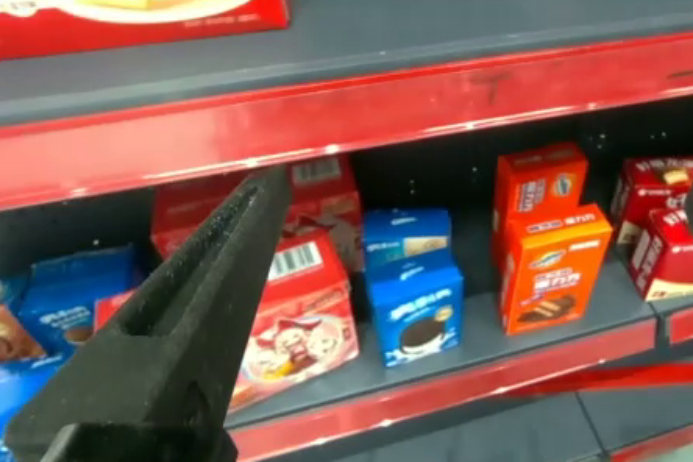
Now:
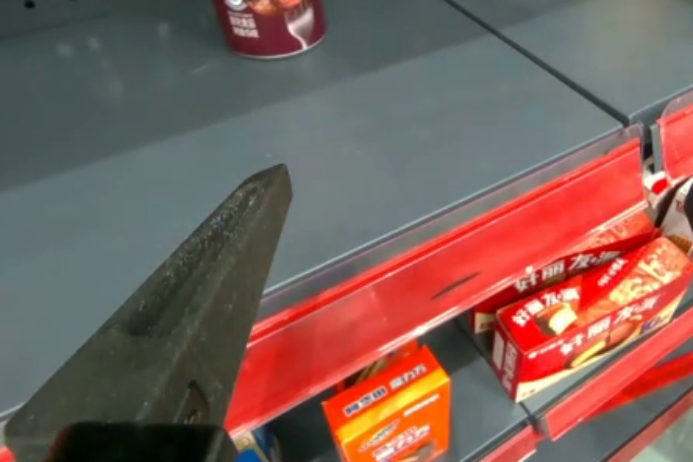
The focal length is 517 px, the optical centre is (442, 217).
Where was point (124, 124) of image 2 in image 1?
out of view
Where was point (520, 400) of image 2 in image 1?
[649, 300]
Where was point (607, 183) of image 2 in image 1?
out of view
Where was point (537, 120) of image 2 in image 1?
out of view
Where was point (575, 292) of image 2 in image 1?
out of view
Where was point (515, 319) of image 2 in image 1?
[666, 219]
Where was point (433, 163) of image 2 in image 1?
out of view
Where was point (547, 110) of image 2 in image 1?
out of view
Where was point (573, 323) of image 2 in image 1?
out of view
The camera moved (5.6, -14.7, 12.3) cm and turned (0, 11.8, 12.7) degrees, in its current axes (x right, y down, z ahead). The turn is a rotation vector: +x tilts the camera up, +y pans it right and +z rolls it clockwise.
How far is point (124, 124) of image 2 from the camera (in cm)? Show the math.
Match in image 1: out of view, so can't triangulate
Estimated depth ≈ 27.0 cm
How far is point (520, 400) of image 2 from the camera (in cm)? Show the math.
Match in image 1: (649, 300)
Lens distortion: small
Corrected for the turn = (649, 300) rotated by (0, -11.8, -12.7) degrees = (546, 262)
Disparity in y = 262 - 400 = -138 px
Pixels from centre = 262 - 217 = 45 px
Depth = (focal length * move down - pixels from centre * move ahead) / disparity = (517 * (-14.7) - 45 * 12.3) / (-138) = (-7599.9 - 553.5) / (-138) = -8153.4 / (-138) = 59.1 cm
